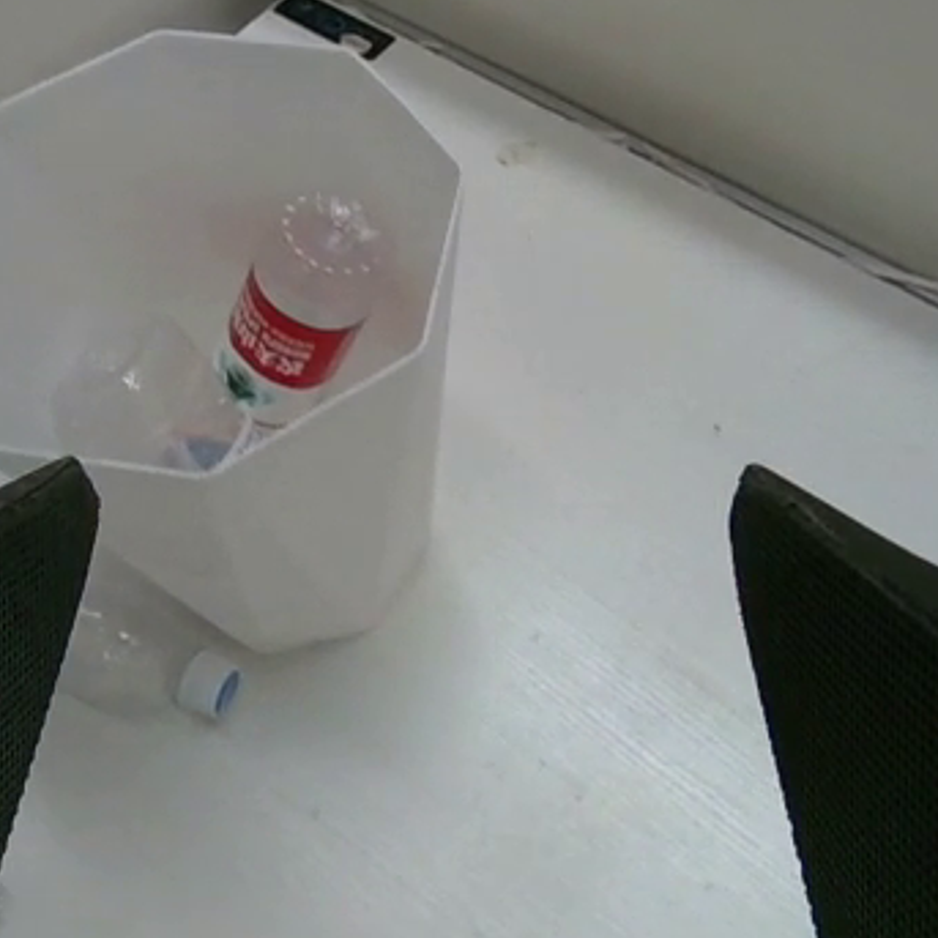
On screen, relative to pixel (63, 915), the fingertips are higher.
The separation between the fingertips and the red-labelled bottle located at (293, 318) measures 0.370 m.
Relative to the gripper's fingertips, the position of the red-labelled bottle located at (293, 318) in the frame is higher.
